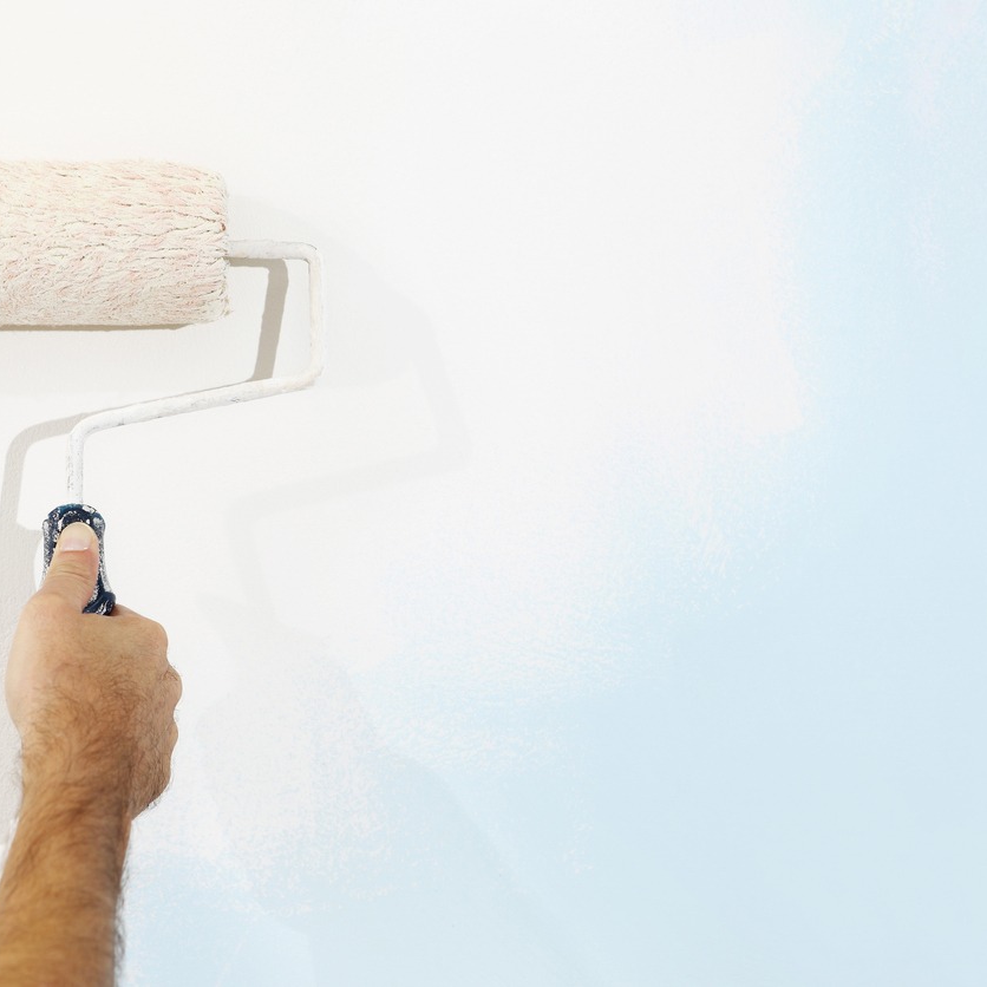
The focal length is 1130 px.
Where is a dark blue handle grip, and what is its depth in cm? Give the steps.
Location: (99, 527)
Endpoints: (63, 505), (110, 612)
Size in pixels = √((110 − 63)² + (612 − 505)²) = 117 px
Real size ≈ 5.8 cm
Distance = focal length × real size / size in pixels = 1130 × 5.8 / 117 = 56.0 cm
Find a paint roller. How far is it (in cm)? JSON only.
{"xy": [2, 262], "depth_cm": 54.5}
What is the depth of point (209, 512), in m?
0.63
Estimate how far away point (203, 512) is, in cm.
62.8
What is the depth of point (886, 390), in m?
0.68
